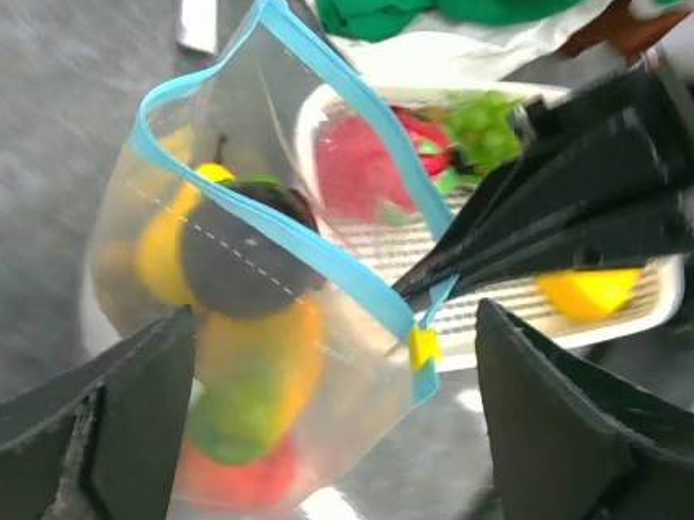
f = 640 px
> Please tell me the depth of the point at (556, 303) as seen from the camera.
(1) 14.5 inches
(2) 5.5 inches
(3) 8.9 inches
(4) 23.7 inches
(4)
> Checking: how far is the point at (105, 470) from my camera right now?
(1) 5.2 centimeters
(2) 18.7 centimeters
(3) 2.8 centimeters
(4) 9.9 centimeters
(4)
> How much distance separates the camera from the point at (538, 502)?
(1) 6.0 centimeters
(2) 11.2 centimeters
(2)
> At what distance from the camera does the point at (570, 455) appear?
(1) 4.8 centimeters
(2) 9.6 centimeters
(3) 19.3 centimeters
(2)
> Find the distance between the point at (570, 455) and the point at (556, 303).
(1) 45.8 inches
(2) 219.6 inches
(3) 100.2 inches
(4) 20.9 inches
(4)
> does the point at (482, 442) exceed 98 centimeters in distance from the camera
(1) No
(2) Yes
(1)
